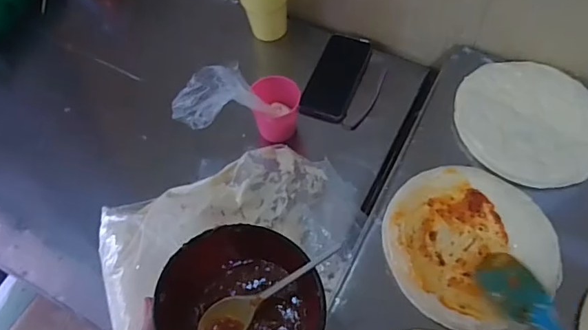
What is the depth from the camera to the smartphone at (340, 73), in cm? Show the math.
Opposite edges: (353, 37), (317, 119)
Real size parallel to the image plane ~ 15.6 cm
Apparent size = sqrt((353 - 317)**2 + (119 - 37)**2) = 90 px
Focal length ~ 480 px
Distance = focal length * real size / apparent size = 480 * 15.6 / 90 = 83.2 cm
